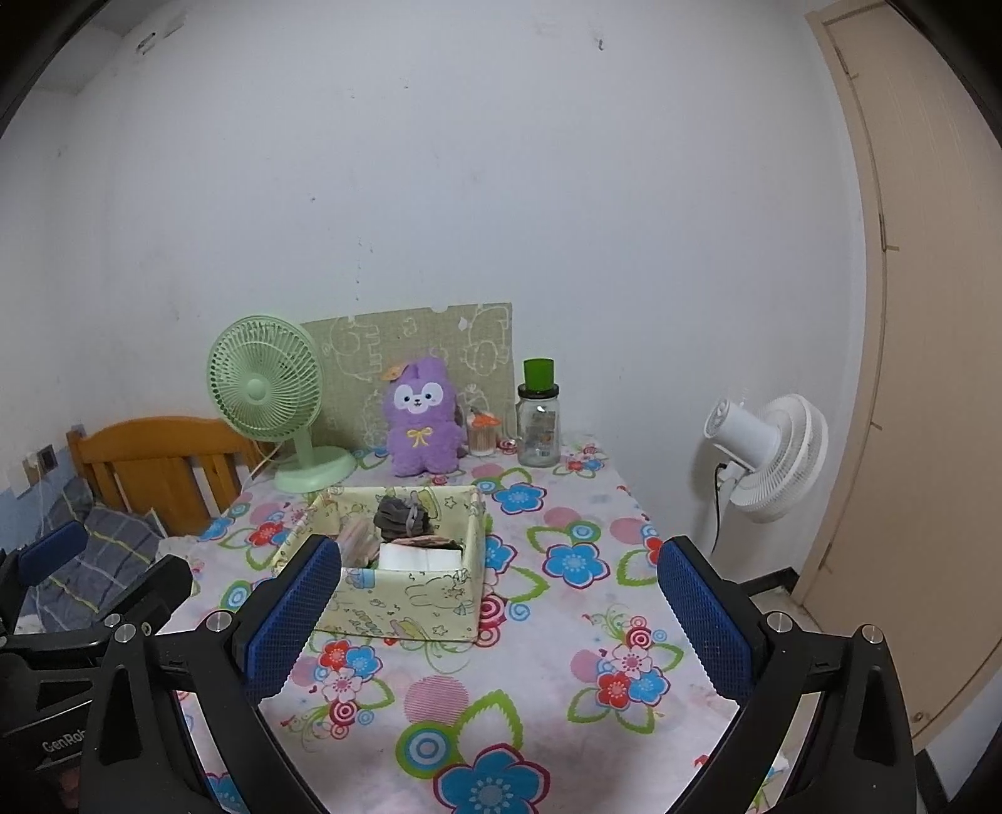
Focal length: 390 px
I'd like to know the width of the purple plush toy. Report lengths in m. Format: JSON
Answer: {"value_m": 0.126}
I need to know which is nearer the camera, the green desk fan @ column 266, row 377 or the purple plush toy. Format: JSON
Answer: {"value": "green desk fan"}
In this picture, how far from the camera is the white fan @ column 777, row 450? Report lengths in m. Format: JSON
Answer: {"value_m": 0.631}
